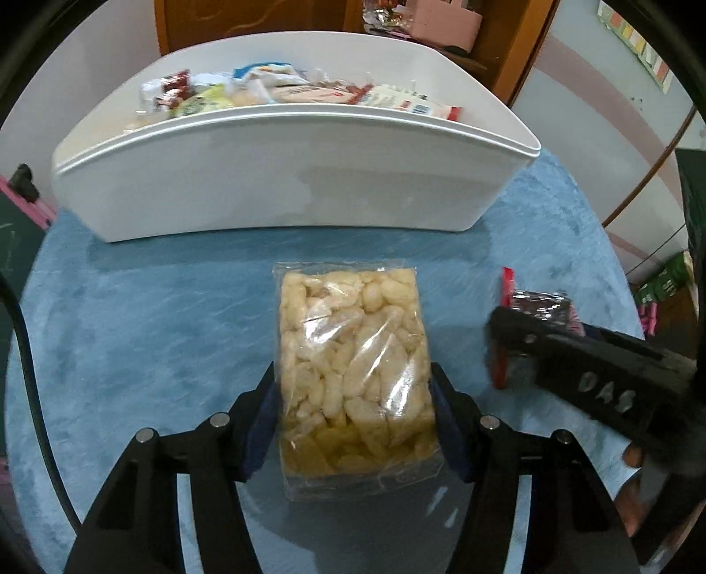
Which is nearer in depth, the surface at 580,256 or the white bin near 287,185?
the white bin near 287,185
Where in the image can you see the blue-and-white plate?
I don't see a blue-and-white plate.
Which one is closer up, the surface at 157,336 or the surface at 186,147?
the surface at 186,147
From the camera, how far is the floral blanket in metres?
No floral blanket in view, so I can't say.
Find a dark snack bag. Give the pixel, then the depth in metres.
538,304, 0.139 metres
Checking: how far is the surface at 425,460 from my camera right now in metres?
0.087 metres
